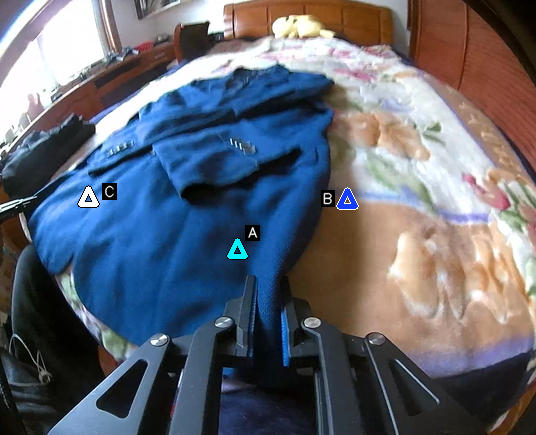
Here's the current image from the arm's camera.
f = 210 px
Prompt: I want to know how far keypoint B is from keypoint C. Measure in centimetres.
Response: Straight line: 32.7 centimetres.

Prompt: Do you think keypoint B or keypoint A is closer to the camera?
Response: Closer: keypoint A

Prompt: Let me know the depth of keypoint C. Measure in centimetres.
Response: The camera is 21.5 centimetres from keypoint C.

